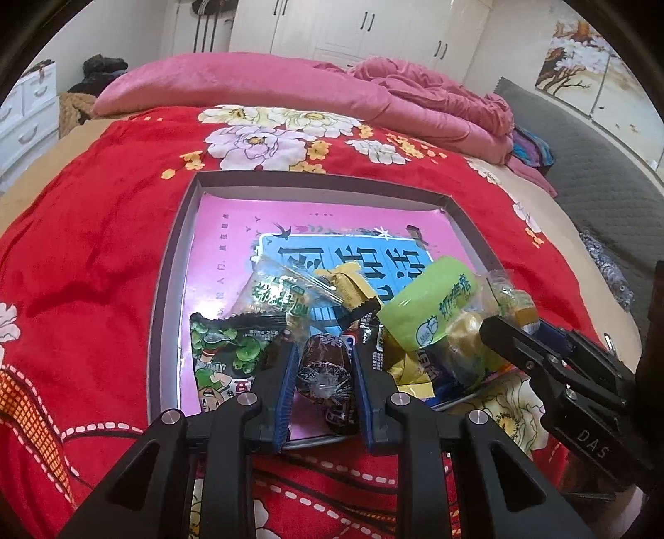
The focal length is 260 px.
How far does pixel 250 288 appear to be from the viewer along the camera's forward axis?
0.149 metres

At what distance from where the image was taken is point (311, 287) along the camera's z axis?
161 mm

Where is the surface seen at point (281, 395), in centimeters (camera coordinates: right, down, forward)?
(-1.6, 3.9, 8.4)

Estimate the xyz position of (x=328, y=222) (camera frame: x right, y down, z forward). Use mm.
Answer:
(1, -60, 244)

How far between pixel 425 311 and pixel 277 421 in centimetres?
9.6

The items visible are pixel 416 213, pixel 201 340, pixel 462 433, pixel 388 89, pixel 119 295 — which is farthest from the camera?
pixel 388 89

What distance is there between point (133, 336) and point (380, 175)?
0.335 metres

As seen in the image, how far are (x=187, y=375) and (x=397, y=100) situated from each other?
2.345 ft

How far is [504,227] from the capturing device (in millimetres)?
337

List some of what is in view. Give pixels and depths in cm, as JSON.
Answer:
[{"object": "lime-green packet", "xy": [431, 302], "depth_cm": 13.4}, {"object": "shallow grey-rimmed tray", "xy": [174, 265], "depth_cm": 15.7}, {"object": "yellow wrapped sweet", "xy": [348, 286], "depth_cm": 17.3}, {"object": "dark brown round wrapped snack", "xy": [323, 377], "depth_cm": 10.7}, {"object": "green pea packet", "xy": [224, 352], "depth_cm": 11.6}]

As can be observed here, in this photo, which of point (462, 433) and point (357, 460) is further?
point (357, 460)

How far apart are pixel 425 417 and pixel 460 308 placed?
0.311ft

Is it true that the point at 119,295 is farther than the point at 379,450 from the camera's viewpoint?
Yes

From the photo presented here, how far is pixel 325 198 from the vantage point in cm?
25.9

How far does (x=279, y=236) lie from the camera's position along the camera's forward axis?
218 mm

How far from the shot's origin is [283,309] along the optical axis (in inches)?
5.69

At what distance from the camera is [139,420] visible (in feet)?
0.333

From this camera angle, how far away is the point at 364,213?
0.266 meters
